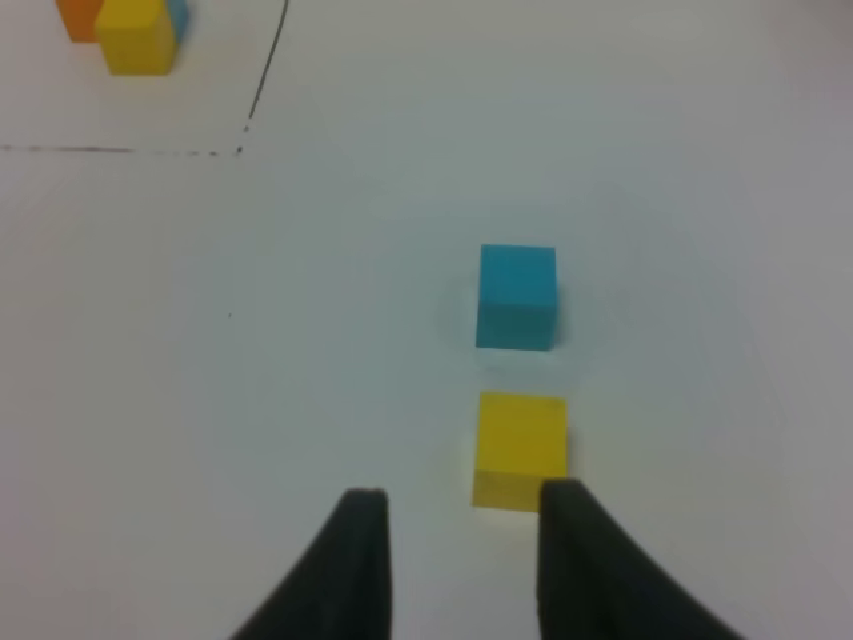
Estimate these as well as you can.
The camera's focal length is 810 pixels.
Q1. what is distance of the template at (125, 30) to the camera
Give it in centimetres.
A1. 53.6cm

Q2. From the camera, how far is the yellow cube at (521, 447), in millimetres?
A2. 355mm

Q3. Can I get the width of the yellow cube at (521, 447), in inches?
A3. 1.5in

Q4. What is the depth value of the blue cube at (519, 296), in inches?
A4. 15.9in

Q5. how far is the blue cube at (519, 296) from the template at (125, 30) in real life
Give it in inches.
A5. 13.0in

